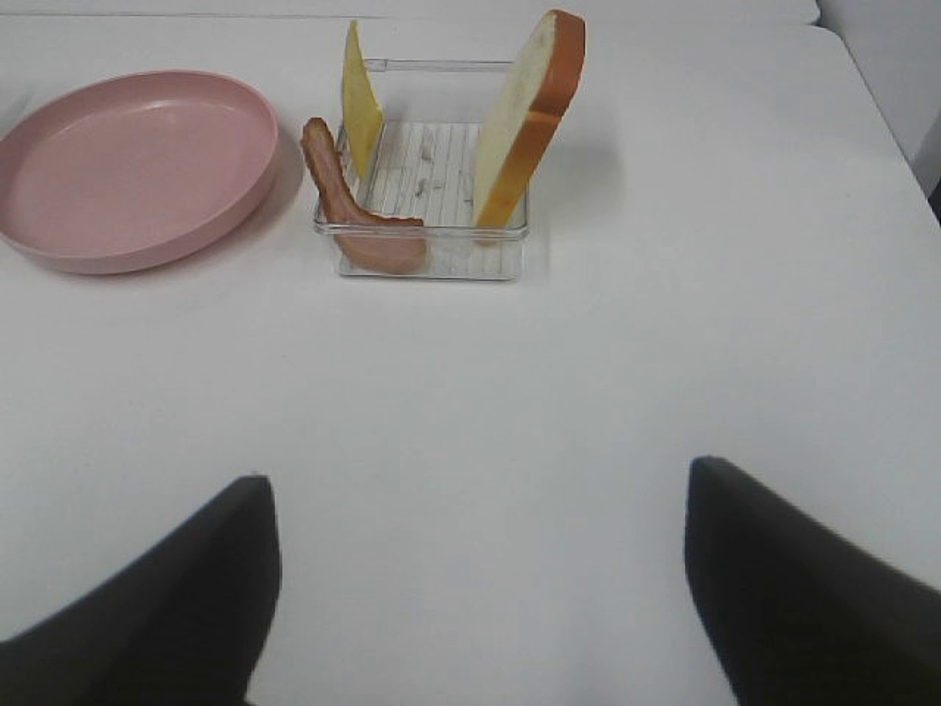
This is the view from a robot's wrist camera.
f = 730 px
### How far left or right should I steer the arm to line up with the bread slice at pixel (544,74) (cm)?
4.9 cm right

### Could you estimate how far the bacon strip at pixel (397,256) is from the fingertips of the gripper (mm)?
357 mm

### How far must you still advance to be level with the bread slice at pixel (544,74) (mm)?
335 mm

